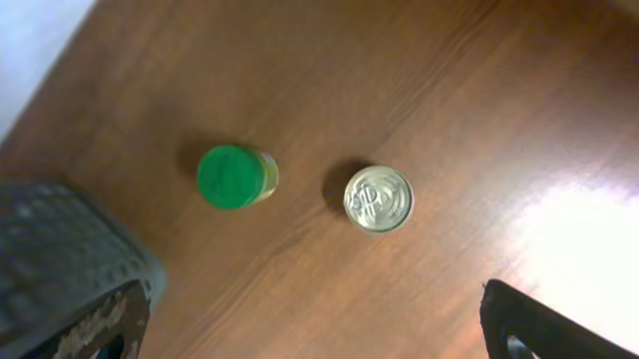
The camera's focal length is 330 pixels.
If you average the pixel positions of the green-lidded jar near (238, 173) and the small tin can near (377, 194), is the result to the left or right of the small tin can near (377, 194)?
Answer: Left
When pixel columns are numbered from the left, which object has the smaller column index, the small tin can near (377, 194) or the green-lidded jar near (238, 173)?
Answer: The green-lidded jar
